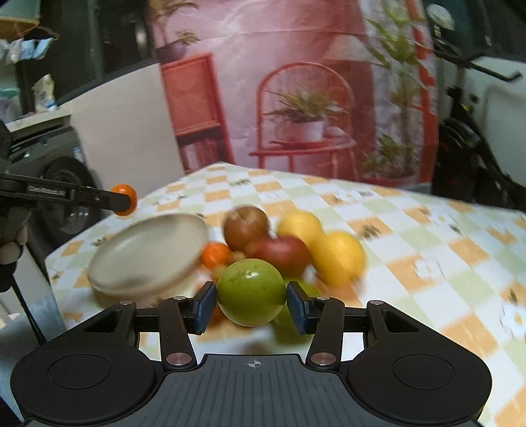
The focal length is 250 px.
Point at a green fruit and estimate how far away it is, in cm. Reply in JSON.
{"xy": [251, 290], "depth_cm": 13.5}
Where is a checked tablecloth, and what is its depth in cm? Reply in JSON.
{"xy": [427, 249], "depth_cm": 26.2}
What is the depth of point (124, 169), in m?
1.214
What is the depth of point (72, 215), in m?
1.074
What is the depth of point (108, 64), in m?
1.014
